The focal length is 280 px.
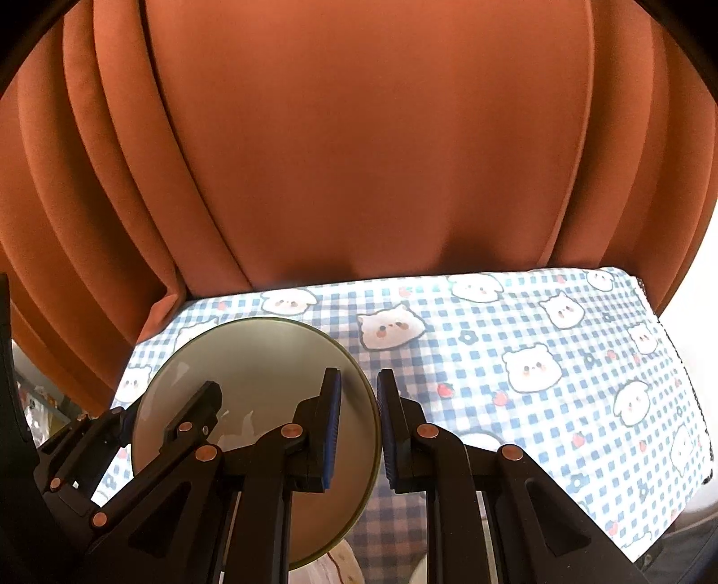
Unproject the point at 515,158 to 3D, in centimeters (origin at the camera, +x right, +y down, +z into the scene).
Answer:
(23.4, -22.1, 31.6)

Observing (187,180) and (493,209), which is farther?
(493,209)

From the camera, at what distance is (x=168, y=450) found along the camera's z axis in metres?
0.08

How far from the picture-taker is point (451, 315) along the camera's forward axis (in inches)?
16.90

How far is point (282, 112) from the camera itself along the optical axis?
0.884 ft

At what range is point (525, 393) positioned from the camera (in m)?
0.32

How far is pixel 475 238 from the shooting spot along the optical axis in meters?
0.44

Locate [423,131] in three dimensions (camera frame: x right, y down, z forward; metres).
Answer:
(0.086, -0.230, 0.300)

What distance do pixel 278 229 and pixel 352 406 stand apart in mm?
356

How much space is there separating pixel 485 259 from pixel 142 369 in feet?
2.19

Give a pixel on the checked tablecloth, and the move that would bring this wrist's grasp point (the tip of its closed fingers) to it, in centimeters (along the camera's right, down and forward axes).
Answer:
[516, 324], offset (26.3, -1.0, 27.4)

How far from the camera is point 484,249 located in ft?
1.49

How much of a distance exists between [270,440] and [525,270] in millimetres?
561

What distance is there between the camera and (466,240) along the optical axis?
44.1 cm

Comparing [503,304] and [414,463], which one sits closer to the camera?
[414,463]

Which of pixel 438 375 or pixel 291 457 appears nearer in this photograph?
pixel 291 457

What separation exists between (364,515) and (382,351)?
0.23 meters

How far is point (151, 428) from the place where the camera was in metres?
0.10
